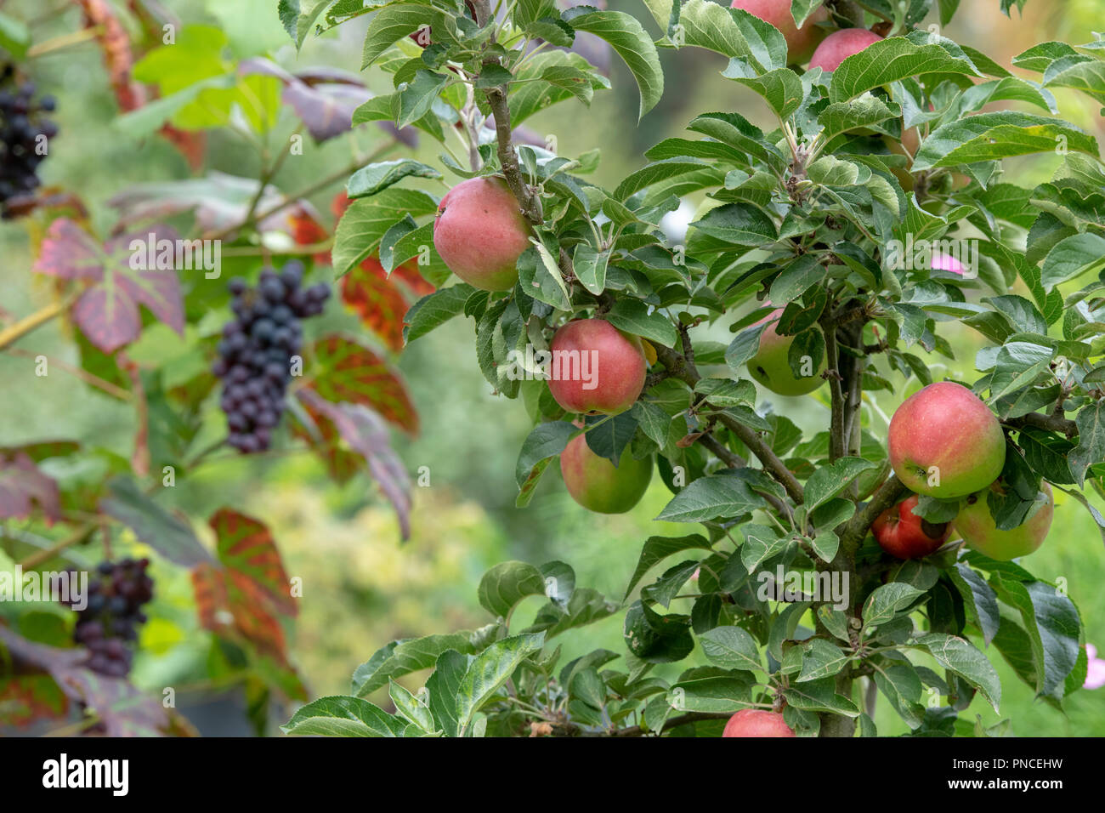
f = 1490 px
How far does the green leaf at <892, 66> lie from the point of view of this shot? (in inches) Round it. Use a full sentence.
Measured from the camera, the green leaf at <892, 66> is 32 in away.
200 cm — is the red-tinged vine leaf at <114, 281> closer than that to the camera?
yes
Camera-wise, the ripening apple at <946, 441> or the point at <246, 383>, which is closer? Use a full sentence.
Of the ripening apple at <946, 441> and the point at <246, 383>, the lower depth value goes to the ripening apple at <946, 441>.
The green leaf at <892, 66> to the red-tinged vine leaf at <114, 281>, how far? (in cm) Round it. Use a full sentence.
As the crow flies, the green leaf at <892, 66> to the red-tinged vine leaf at <114, 281> is 75 cm.
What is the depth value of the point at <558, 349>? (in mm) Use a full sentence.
The point at <558, 349> sits 836 mm from the camera.
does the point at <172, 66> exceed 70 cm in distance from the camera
yes
